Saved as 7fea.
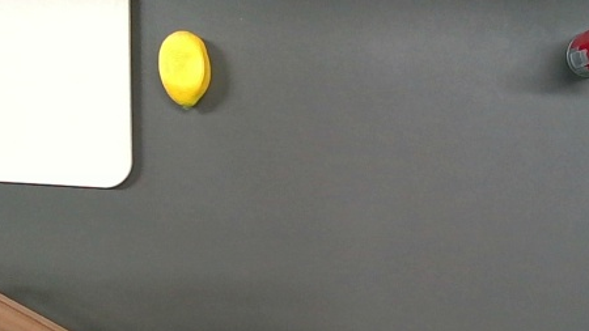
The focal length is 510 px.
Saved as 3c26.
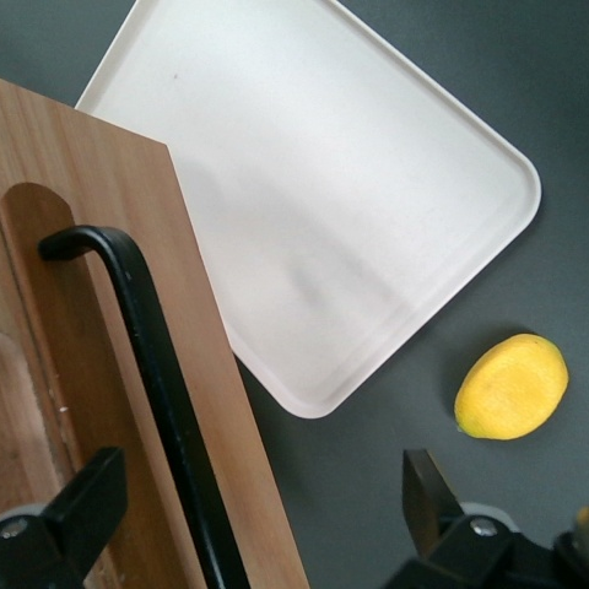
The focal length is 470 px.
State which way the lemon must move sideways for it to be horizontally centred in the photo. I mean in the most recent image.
left
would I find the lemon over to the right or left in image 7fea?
left
